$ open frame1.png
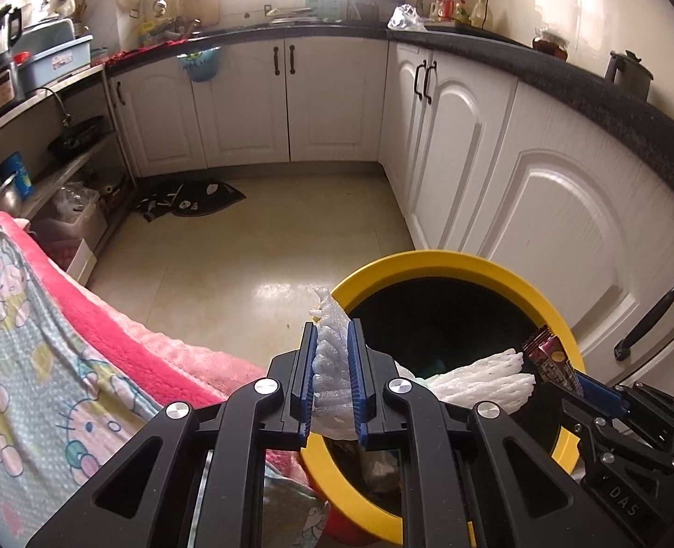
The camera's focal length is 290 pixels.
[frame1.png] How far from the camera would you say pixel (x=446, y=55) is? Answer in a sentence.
The camera sees pixel (x=446, y=55) at a depth of 19.4 inches.
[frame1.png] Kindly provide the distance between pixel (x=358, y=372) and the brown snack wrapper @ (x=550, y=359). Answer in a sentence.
As the crow flies, pixel (x=358, y=372) to the brown snack wrapper @ (x=550, y=359) is 5.0 inches.
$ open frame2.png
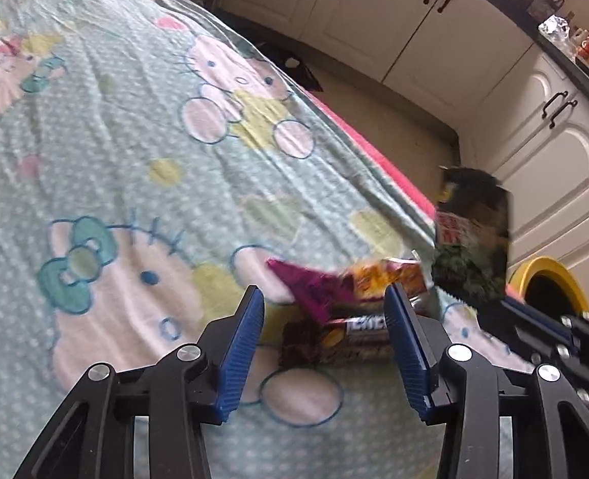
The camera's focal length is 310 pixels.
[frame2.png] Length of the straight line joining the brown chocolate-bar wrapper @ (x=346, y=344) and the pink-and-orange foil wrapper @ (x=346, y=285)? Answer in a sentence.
Going straight from the brown chocolate-bar wrapper @ (x=346, y=344) to the pink-and-orange foil wrapper @ (x=346, y=285) covers 1.0 inches.
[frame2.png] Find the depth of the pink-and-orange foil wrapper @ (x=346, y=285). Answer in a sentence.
Along the camera's viewing axis, the pink-and-orange foil wrapper @ (x=346, y=285) is 5.1 inches out.
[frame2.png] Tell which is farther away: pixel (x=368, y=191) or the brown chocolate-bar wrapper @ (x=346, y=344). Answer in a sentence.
Between the brown chocolate-bar wrapper @ (x=346, y=344) and pixel (x=368, y=191), the one that lies farther from the camera is pixel (x=368, y=191).
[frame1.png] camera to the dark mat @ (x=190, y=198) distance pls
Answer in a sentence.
The dark mat @ (x=190, y=198) sits 47.0 inches from the camera.
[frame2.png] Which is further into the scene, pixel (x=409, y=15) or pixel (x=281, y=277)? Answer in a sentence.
Between pixel (x=409, y=15) and pixel (x=281, y=277), the object deeper in the scene is pixel (x=409, y=15).
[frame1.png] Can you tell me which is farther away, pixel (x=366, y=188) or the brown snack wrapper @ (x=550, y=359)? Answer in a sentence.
For pixel (x=366, y=188) versus the brown snack wrapper @ (x=550, y=359), the deeper object is pixel (x=366, y=188).
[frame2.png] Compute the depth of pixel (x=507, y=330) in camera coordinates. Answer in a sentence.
From the look of it, pixel (x=507, y=330) is 4.8 inches from the camera.
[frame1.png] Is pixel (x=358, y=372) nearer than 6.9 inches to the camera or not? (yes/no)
Yes.
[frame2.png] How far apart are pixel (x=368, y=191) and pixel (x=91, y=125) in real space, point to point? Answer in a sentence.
The real-world distance between pixel (x=368, y=191) and pixel (x=91, y=125) is approximately 6.7 inches.
